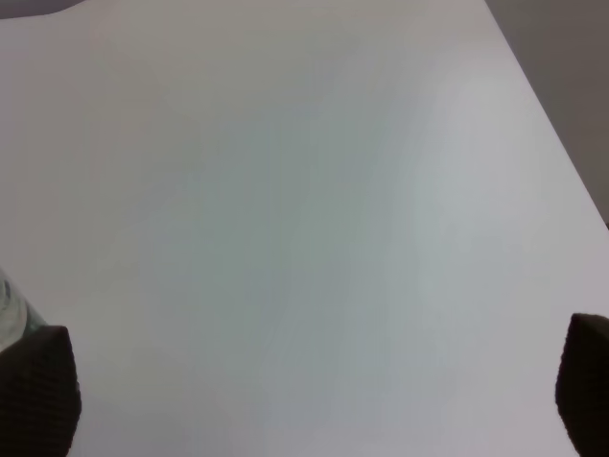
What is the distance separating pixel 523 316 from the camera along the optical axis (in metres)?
0.397

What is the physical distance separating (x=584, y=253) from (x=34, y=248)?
1.294ft

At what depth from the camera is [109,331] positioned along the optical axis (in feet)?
1.231

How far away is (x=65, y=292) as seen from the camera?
390mm

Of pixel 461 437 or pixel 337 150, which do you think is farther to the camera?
pixel 337 150

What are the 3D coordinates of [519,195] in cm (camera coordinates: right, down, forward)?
(17.1, -2.6, 46.6)

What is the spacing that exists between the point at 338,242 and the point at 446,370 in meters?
0.118

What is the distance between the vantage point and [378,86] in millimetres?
541

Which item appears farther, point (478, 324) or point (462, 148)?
point (462, 148)

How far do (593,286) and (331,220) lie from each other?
0.626 ft

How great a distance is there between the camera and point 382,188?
1.522 feet

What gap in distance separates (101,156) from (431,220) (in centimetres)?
26.3

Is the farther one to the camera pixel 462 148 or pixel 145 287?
pixel 462 148

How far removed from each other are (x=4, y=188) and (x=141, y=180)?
3.88 inches

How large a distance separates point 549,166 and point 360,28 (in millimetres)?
238

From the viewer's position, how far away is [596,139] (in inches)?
40.20

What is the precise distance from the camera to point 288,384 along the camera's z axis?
0.359m

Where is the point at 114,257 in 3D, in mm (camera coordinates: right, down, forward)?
(-132, 20, 409)

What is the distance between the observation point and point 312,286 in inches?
15.91

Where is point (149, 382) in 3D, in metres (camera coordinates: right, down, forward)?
(-0.094, 0.093, 0.356)

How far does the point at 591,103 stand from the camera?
940mm
